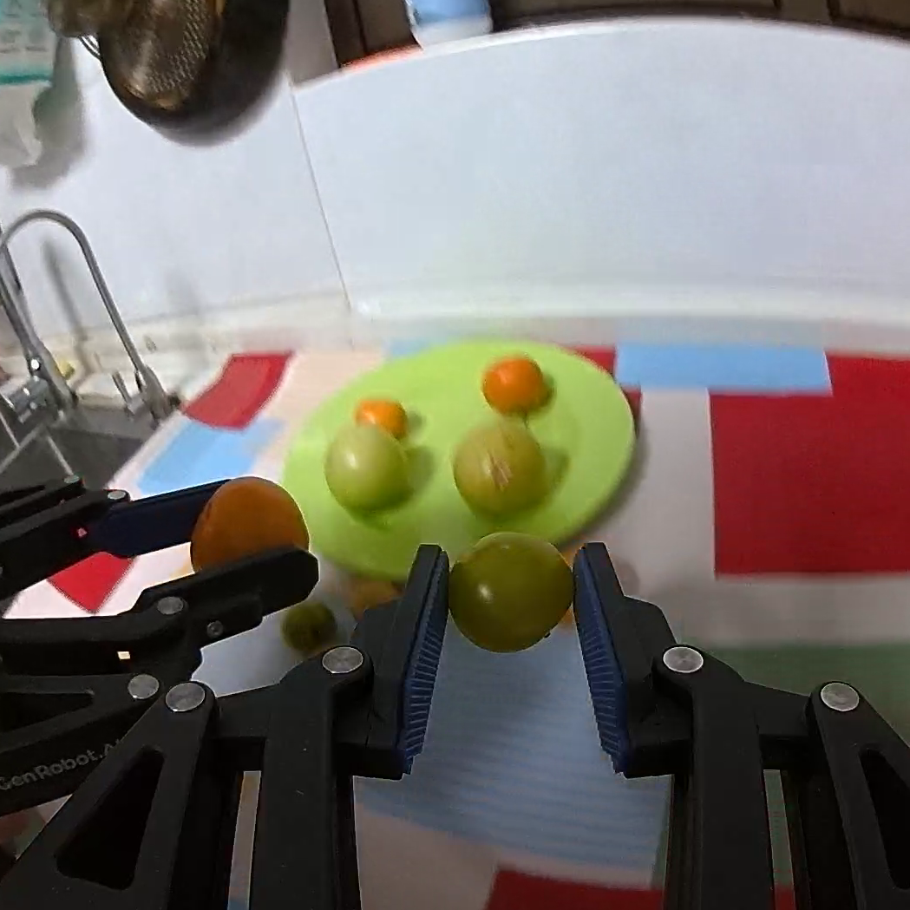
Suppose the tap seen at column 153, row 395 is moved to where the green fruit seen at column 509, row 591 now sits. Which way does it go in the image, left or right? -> Right
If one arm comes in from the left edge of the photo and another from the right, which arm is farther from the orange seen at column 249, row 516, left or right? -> Right
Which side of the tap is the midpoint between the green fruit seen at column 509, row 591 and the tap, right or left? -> Right
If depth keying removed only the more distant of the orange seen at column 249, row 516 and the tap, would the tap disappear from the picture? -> Yes
